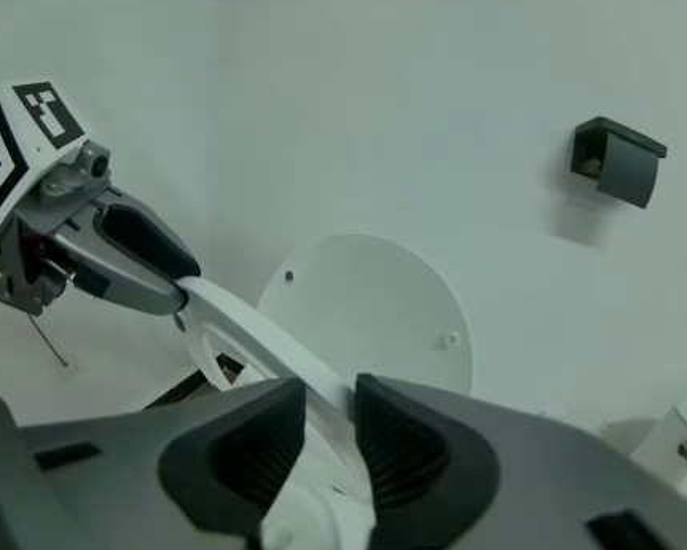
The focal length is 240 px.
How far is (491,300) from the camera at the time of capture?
0.545 meters

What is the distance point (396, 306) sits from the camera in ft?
1.023

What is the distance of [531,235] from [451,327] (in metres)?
0.378

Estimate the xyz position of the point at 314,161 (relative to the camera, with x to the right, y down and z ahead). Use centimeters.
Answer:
(-7.4, -30.3, 59.9)

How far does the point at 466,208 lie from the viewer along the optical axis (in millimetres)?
503

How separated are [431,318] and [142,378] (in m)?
0.999

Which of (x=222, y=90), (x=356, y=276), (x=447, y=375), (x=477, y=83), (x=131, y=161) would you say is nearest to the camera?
(x=447, y=375)

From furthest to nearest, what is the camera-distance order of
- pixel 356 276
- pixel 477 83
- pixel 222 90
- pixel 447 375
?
pixel 222 90
pixel 477 83
pixel 356 276
pixel 447 375

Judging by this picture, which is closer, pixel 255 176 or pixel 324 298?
pixel 324 298

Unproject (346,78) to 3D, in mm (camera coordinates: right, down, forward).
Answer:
(15, -486, 492)

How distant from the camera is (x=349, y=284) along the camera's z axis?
34.0 cm

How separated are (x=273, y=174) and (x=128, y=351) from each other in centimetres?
77.1

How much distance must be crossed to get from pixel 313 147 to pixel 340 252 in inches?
15.86

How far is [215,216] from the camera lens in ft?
2.631

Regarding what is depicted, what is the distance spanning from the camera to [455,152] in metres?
0.472

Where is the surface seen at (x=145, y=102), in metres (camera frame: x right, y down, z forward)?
(-0.545, -0.475, 0.446)

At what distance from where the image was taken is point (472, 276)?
54.6cm

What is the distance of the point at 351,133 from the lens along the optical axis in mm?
539

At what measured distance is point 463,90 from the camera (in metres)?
0.415

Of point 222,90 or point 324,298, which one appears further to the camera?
point 222,90

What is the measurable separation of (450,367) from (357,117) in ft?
1.840

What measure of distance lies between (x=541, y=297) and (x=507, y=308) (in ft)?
0.280

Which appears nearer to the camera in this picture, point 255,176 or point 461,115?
point 461,115
